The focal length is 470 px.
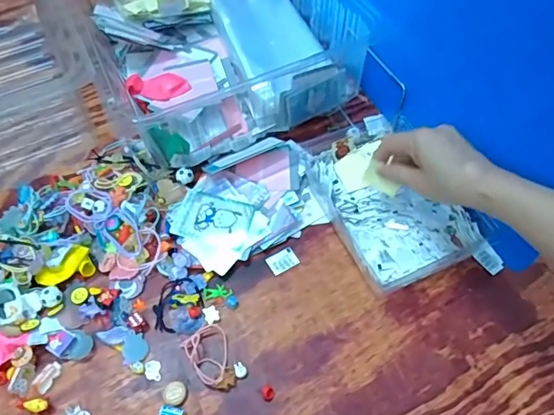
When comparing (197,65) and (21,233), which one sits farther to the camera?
(197,65)

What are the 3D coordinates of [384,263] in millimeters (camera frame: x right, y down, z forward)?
(121, 63, 531)

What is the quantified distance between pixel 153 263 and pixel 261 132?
0.750 feet

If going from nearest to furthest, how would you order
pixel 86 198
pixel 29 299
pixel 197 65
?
pixel 29 299, pixel 86 198, pixel 197 65

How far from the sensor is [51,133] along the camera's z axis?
2.182 ft

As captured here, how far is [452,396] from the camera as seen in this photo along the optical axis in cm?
46.2

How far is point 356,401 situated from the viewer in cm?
46.3

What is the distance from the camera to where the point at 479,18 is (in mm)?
517

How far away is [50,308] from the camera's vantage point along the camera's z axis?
1.692 feet

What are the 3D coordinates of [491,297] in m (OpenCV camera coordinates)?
(0.237, 0.099, 0.521)

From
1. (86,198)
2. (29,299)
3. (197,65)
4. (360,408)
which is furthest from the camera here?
(197,65)

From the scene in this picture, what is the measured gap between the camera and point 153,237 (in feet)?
1.825

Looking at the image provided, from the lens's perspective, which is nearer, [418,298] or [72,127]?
[418,298]

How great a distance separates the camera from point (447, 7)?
1.766 feet

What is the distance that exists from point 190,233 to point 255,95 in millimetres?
210

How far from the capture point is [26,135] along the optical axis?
2.190 feet

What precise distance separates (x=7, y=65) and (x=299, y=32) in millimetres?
481

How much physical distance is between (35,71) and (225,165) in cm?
38.7

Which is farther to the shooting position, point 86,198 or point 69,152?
point 69,152

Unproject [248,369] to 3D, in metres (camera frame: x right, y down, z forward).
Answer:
(-0.029, 0.165, 0.479)

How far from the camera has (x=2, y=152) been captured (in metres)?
0.654

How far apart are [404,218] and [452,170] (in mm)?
123

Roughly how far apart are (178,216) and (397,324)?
0.279 metres
